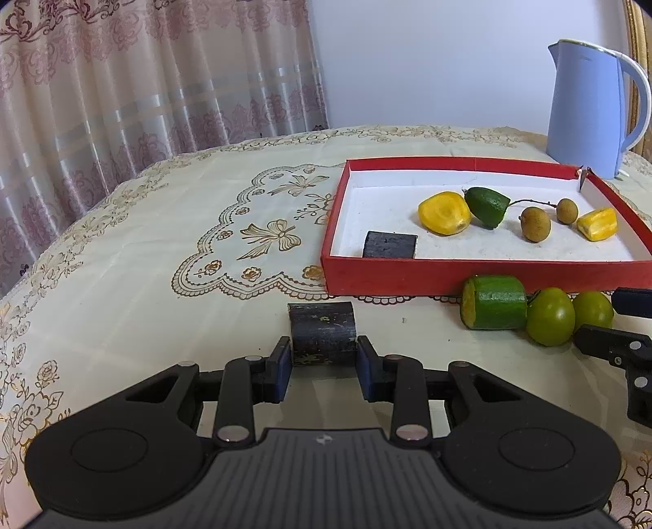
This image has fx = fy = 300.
How much farther pixel x=374, y=77 is than pixel x=355, y=420 from the camera: 36.8 inches.
As for pixel x=469, y=72 and pixel x=198, y=356, the farther away is pixel x=469, y=72.
In this photo, of pixel x=279, y=195 and pixel x=473, y=350, the more distant one is pixel x=279, y=195.
The camera is separated from pixel x=573, y=247 by 8.4 inches.
Going straight from pixel x=374, y=77 to pixel x=473, y=350 covers 49.2 inches.
Pixel x=573, y=247 and pixel x=198, y=356 are 12.9 inches apart.
